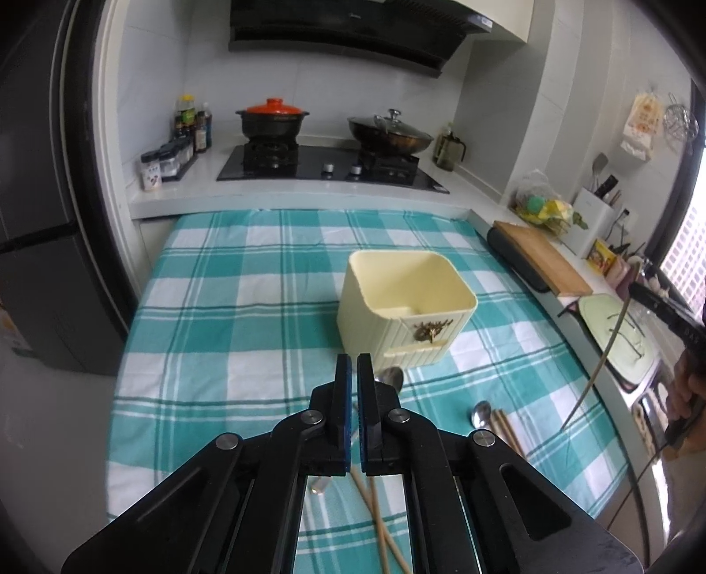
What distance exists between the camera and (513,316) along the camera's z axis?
0.52m

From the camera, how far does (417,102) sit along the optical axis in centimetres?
100.7

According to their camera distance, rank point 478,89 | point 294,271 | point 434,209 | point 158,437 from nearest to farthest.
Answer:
1. point 158,437
2. point 294,271
3. point 434,209
4. point 478,89

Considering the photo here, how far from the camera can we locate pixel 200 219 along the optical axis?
1.899 feet

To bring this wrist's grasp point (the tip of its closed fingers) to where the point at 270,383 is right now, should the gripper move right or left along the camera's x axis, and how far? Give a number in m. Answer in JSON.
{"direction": "left", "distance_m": 0.105}

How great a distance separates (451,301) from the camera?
0.39m

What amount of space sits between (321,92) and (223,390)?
3.709 ft

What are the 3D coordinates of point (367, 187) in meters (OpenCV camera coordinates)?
(0.046, -0.297, 0.735)

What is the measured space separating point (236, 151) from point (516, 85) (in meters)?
1.11

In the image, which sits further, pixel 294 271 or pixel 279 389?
pixel 294 271

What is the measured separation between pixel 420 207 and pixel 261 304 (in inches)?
21.63

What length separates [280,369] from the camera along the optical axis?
1.152ft

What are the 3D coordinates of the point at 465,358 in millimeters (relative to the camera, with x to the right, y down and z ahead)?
(191, 110, 418)

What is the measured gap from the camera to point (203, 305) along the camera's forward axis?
0.40 m

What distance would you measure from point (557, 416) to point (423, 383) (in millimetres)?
276

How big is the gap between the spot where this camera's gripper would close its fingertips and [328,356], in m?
0.26

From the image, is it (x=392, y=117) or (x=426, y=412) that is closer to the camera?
(x=426, y=412)

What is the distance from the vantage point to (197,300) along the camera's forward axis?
409 mm

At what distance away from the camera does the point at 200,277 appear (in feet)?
1.47

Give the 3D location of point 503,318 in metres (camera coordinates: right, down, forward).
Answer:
(0.318, 0.054, 0.503)

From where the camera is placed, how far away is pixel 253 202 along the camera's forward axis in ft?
2.05

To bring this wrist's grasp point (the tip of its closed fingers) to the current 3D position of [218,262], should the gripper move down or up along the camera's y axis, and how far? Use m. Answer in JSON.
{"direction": "up", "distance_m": 0.093}

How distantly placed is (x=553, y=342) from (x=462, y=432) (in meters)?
0.35

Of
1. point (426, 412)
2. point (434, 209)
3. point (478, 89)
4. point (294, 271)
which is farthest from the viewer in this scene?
point (478, 89)

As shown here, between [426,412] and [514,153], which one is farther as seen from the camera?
[514,153]

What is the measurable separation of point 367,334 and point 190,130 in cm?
100.3

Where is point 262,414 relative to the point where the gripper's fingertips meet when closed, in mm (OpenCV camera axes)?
(-109, 115, 168)
